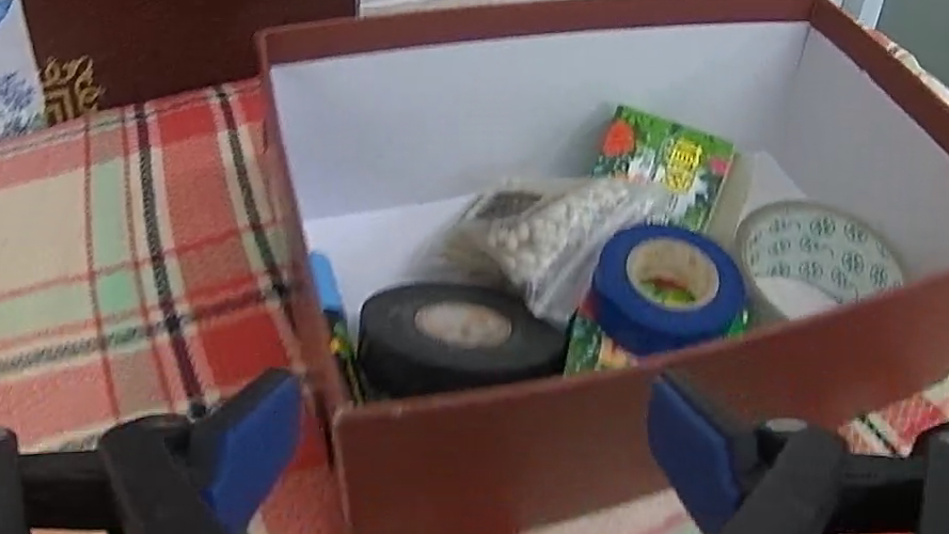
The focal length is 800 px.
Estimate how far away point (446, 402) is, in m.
0.182
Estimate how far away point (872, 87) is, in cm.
34.7
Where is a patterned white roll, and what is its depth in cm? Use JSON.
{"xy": [821, 250], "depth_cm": 34.6}
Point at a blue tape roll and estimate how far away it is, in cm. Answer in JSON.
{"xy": [671, 287], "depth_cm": 28.6}
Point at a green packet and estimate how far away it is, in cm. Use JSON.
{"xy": [666, 165], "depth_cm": 35.8}
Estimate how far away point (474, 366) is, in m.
0.261
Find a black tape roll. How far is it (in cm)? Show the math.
Pixel: (458, 341)
Edge pixels: (358, 346), (553, 326)
Size in the image = √((553 − 358)² + (346 − 326)²) = 196 px
Actual size ≈ 7.1 cm
Distance from the camera = focal length × actual size / size in the image = 800 × 7.1 / 196 = 29.0 cm
